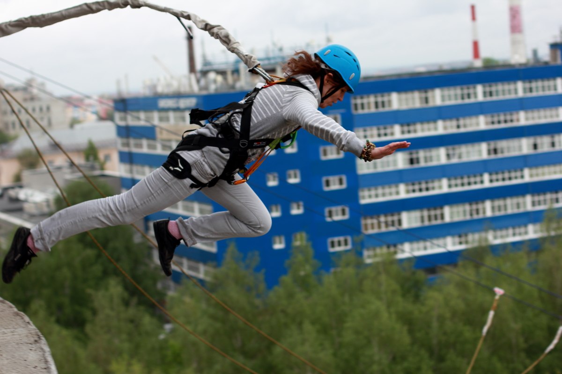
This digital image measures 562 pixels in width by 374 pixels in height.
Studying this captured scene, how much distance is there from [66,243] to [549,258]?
84.3ft

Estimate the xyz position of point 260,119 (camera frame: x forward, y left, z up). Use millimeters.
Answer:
(4188, 122, 407)

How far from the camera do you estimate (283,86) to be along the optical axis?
4.20 metres

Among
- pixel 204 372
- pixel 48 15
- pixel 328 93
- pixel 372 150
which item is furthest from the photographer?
pixel 204 372

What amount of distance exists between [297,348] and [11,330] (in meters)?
24.1

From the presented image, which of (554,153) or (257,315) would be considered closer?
(257,315)

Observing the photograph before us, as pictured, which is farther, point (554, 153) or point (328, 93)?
point (554, 153)

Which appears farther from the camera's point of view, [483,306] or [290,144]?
[483,306]

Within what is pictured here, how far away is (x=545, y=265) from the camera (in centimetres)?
3350

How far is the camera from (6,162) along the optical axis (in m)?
79.5

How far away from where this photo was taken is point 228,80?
4947 cm

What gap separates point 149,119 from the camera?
1906 inches

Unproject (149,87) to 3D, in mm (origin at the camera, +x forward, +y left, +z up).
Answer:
(50844, 9621, 7297)

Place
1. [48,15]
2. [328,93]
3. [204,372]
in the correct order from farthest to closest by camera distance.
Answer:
[204,372]
[48,15]
[328,93]

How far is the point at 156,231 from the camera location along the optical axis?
195 inches

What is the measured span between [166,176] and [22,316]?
1517 millimetres

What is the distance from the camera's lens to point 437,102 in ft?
149

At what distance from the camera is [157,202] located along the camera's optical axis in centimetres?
443

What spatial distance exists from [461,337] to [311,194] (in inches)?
583

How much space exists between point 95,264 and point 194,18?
36.7 meters

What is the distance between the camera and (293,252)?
1489 inches

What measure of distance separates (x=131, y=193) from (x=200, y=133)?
0.59 meters

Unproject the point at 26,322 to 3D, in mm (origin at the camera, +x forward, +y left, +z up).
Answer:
(4711, 1721, -920)
